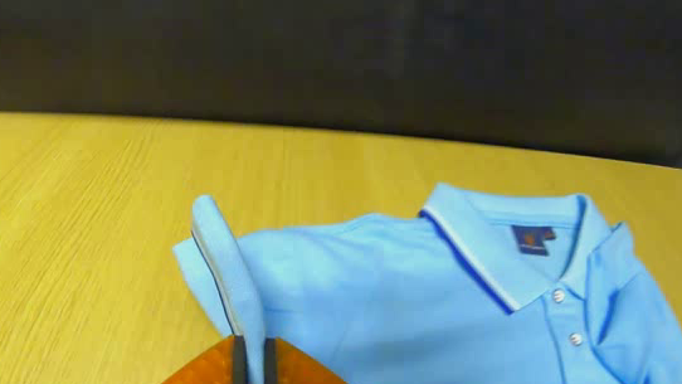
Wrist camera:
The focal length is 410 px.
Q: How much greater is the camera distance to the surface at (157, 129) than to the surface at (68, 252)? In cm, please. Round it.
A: Roughly 11 cm farther from the camera.
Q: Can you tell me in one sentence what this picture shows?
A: A gripper with orange parts is pinching the sleeve of a light blue polo shirt lying on a light wooden surface, with a dark area behind it.
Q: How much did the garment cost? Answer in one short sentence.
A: I can't tell its price from the photo.
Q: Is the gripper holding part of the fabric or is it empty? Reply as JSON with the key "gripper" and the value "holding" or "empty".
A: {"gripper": "holding"}
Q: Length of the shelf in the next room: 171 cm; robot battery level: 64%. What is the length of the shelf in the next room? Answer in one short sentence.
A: The shelf in the next room is 171 cm long.
